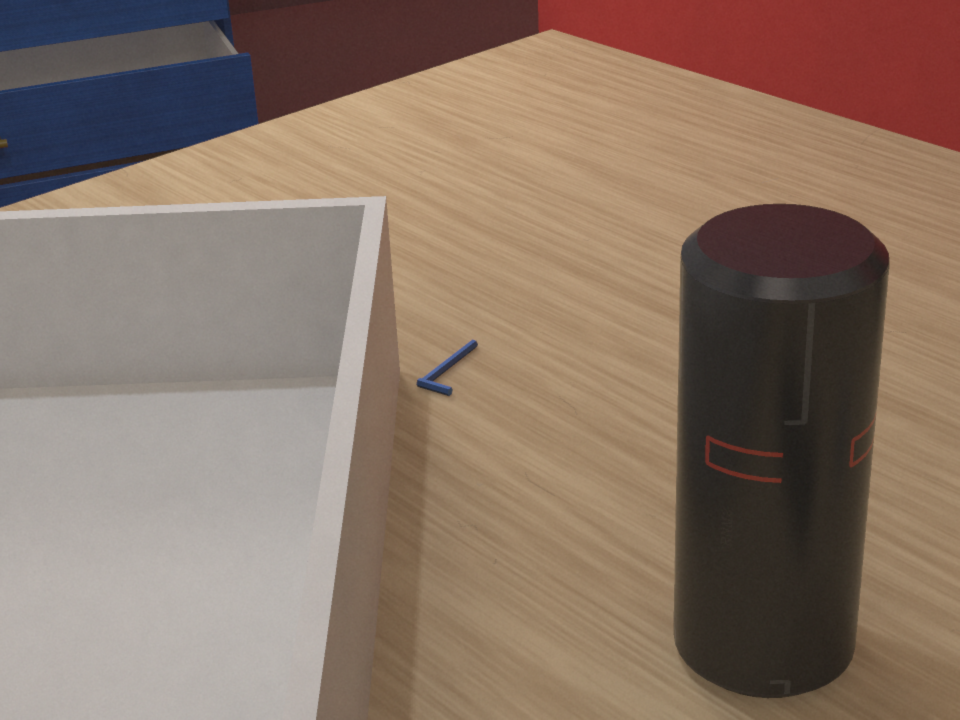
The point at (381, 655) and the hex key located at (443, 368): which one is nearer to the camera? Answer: the point at (381, 655)
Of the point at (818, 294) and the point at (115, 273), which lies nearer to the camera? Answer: the point at (818, 294)
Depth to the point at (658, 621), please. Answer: 19.4 inches
